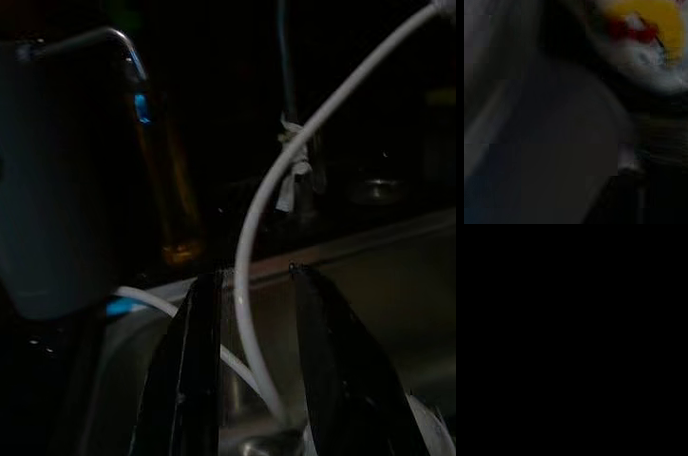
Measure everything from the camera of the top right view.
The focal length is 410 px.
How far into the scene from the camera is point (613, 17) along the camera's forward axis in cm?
19.5

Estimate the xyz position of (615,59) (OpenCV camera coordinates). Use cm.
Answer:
(2.1, -2.8, 21.7)

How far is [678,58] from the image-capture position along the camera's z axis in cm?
20.2

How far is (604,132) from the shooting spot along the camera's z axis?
0.178m

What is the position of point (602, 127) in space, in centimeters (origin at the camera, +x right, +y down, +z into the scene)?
(1.2, 0.7, 18.0)

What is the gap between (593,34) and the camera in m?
0.214

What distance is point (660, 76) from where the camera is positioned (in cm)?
20.8

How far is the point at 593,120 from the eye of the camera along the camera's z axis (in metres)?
0.187

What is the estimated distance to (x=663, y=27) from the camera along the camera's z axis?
19.2cm

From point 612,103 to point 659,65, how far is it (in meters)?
0.036

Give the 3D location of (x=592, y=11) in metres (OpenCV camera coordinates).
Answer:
(0.008, -0.048, 0.200)

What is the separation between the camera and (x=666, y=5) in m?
0.185

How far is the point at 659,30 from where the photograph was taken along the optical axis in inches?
7.62
